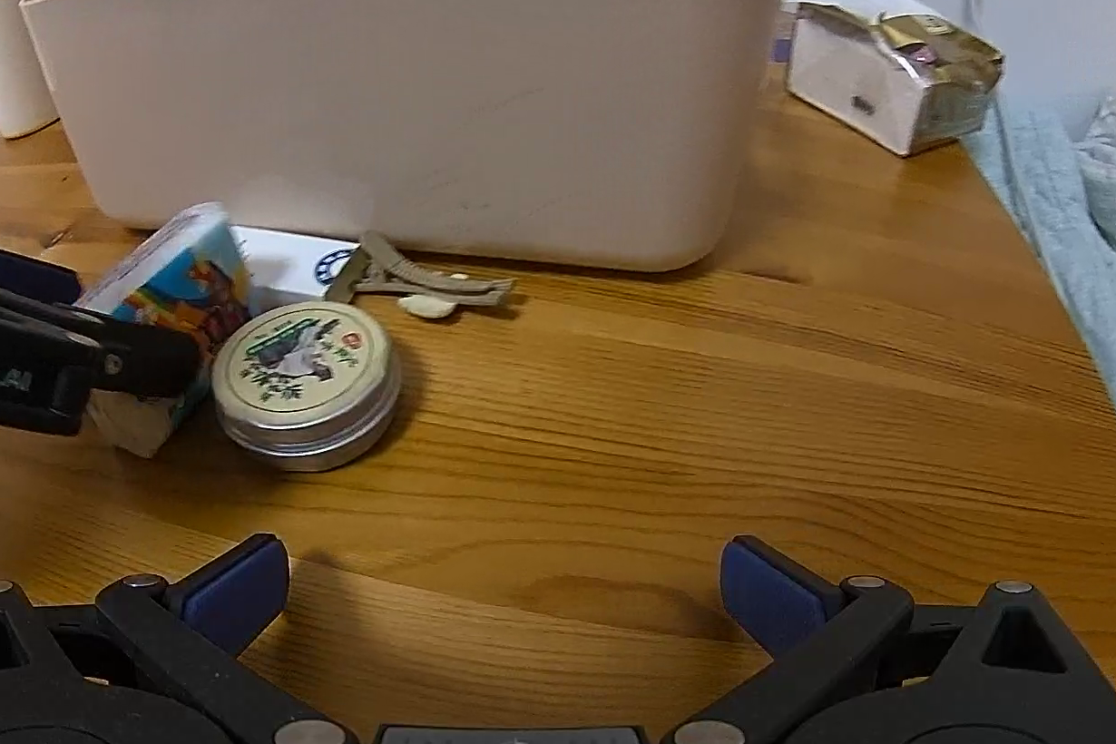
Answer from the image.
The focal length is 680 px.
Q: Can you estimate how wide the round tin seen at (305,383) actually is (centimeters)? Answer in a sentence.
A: Edge to edge, the round tin seen at (305,383) spans 5.2 centimeters.
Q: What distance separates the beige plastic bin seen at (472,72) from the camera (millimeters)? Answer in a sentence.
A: Measured from the camera, the beige plastic bin seen at (472,72) is 180 millimeters away.
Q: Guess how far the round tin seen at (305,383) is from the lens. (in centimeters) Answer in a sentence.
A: From the lens, the round tin seen at (305,383) is about 17.6 centimeters away.
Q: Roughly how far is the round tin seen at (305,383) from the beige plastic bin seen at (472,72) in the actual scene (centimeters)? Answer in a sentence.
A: The direct distance between the round tin seen at (305,383) and the beige plastic bin seen at (472,72) works out to 10.0 centimeters.
